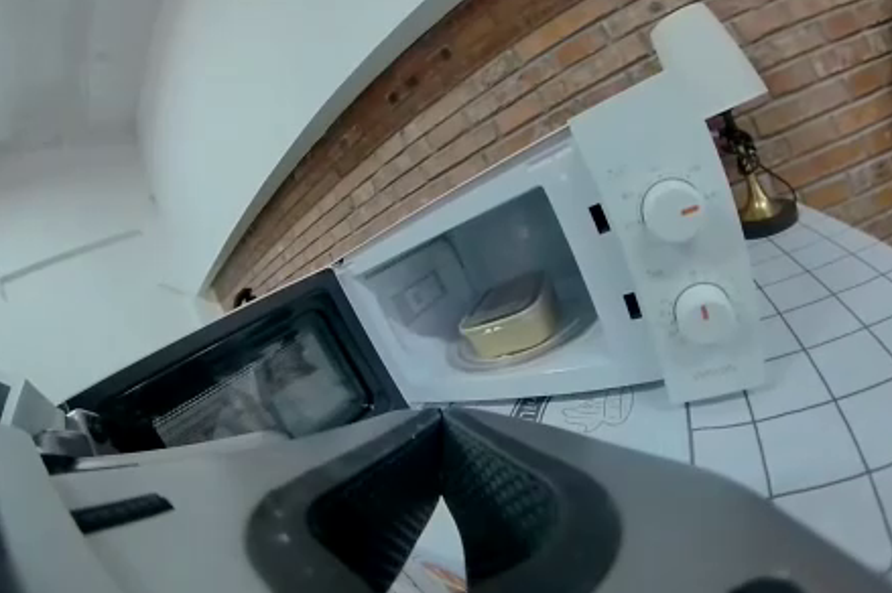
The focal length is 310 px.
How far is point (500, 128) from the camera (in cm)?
67.7
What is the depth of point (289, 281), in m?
1.430
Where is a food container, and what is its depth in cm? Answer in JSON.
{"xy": [517, 315], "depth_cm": 34.3}
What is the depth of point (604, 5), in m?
0.467
